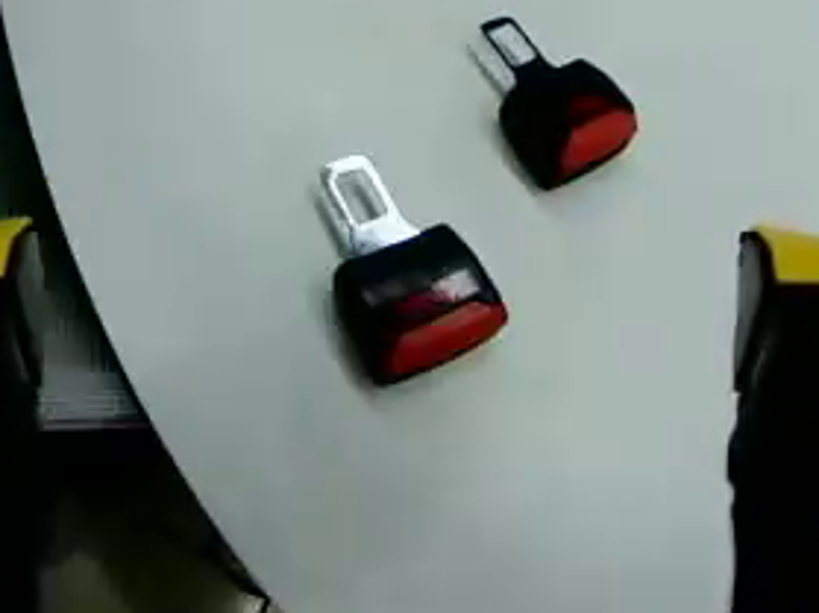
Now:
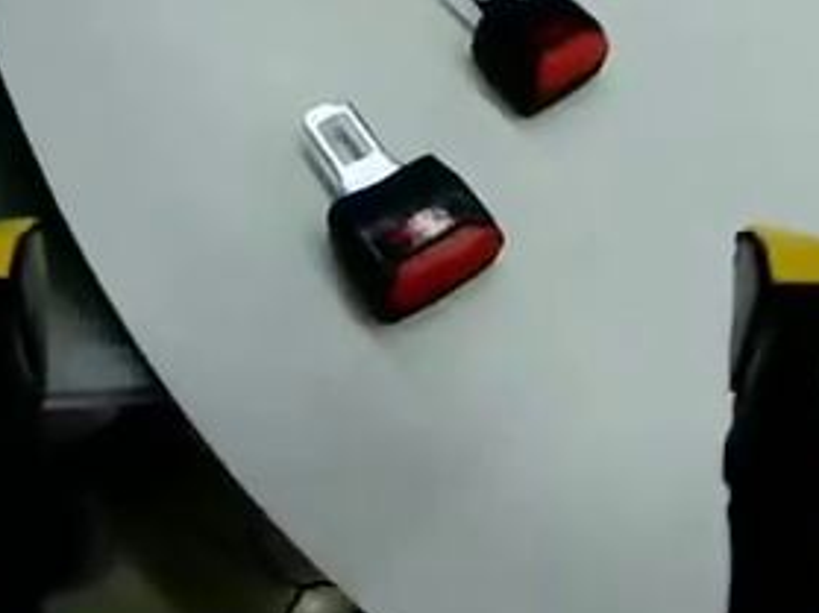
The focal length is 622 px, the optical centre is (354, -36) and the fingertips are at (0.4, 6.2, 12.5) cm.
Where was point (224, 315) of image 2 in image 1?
[219, 361]
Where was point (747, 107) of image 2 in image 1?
[768, 190]
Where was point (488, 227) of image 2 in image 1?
[494, 305]
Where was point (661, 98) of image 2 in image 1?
[683, 174]
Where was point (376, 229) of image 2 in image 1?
[381, 293]
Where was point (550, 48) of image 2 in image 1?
[578, 125]
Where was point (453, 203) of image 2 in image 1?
[462, 278]
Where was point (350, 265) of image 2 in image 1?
[351, 325]
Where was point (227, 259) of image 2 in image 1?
[228, 306]
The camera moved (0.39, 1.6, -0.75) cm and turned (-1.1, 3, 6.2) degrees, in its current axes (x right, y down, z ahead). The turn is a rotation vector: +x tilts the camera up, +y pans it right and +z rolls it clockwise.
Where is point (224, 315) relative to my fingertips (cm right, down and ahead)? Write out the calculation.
Match in image 1: (219, 361)
Lens distortion: too large to triangulate
Depth ≈ 19.2 cm
Right of the camera ≈ -4.6 cm
Down from the camera ≈ 12.5 cm
From the fingertips = (right, down, depth) - fingertips = (-4.6, 12.5, 19.2) - (0.4, 6.2, 12.5) = (-5.0, 6.3, 6.7) cm
Between the fingers? no
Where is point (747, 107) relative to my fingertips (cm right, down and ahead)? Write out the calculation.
Match in image 1: (768, 190)
Lens distortion: too large to triangulate
Depth ≈ 26.1 cm
Right of the camera ≈ 19.7 cm
Down from the camera ≈ 7.2 cm
From the fingertips = (right, down, depth) - fingertips = (19.7, 7.2, 26.1) - (0.4, 6.2, 12.5) = (19.3, 1.0, 13.6) cm
Between the fingers? no
